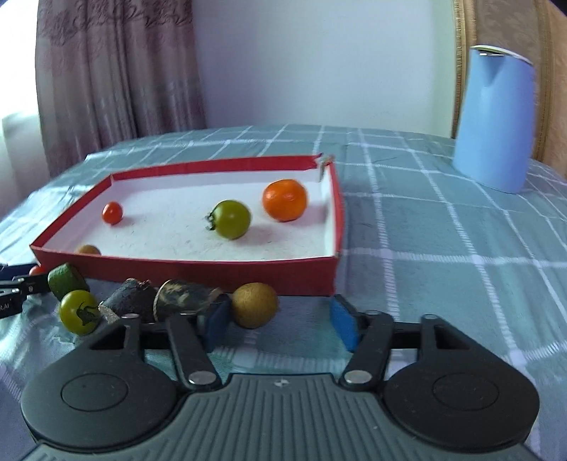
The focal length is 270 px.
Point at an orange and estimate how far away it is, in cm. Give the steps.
Pixel: (284, 199)
Endpoints: (262, 200), (307, 200)
Apparent size = 307 - 262 = 45 px
True size ≈ 4.3 cm
Distance = focal length × true size / apparent size = 270 × 4.3 / 45 = 25.8 cm
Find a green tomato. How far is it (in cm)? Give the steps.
Pixel: (229, 218)
Endpoints: (213, 209), (247, 229)
Apparent size = √((247 - 213)² + (229 - 209)²) = 39 px
True size ≈ 3.5 cm
Distance = focal length × true size / apparent size = 270 × 3.5 / 39 = 24.2 cm
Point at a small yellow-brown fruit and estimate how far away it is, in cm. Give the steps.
Pixel: (254, 301)
Endpoints: (232, 305), (278, 305)
Apparent size = 278 - 232 = 46 px
True size ≈ 2.4 cm
Distance = focal length × true size / apparent size = 270 × 2.4 / 46 = 14.1 cm
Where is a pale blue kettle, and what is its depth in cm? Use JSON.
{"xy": [487, 144], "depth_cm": 29.9}
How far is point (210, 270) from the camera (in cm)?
16.8
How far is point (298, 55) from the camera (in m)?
0.940
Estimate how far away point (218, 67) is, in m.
1.115
